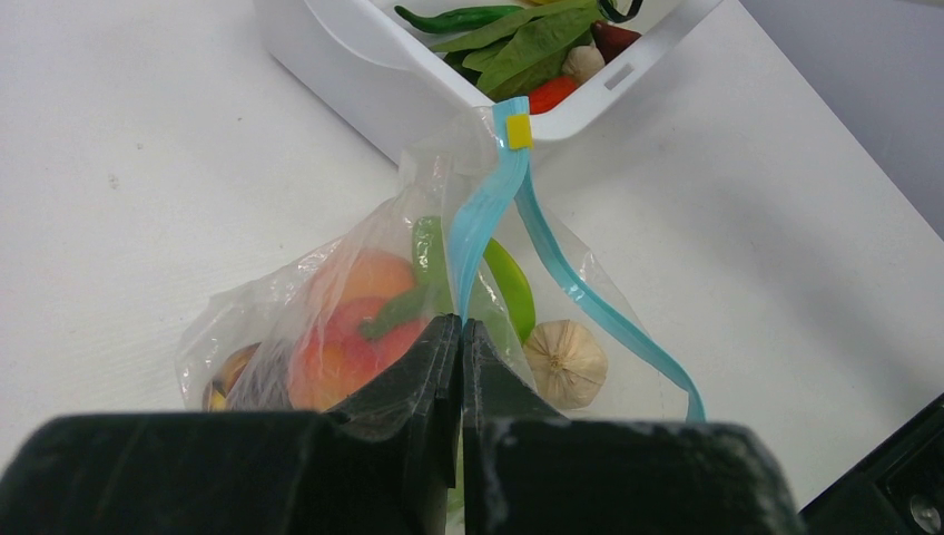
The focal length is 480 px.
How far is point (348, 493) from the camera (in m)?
0.045
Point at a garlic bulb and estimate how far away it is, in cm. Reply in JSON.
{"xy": [564, 356], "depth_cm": 27.0}
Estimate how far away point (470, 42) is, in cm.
44.7
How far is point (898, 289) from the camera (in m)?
0.536
